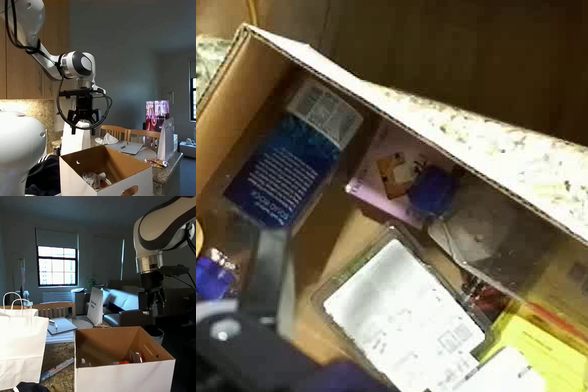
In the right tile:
What's the camera's distance to the yellow packet @ column 558, row 354?
1: 0.315m 2: 0.565m
-> 2
Is the blue-labelled pack @ column 288, row 171 nearer than 0.2m to the camera or not?
1: Yes 2: No
-> 2
How far from the blue-labelled pack @ column 288, row 171 is the yellow packet @ column 558, row 354?
1: 0.353m 2: 0.246m
-> 2
Check whether the distance from the camera to the spot at column 233, row 285 is below 0.2m.
1: No 2: Yes
-> 1
is the spot at column 398, row 372 further away than 1m from cam
1: No 2: Yes
-> 1
Depth reading at the spot at column 204, row 134?
1: 0.375m 2: 0.179m 3: 0.784m
-> 1
What is the depth value of the spot at column 491, row 33?
1: 0.619m 2: 0.408m 3: 0.939m 4: 1.424m
-> 4
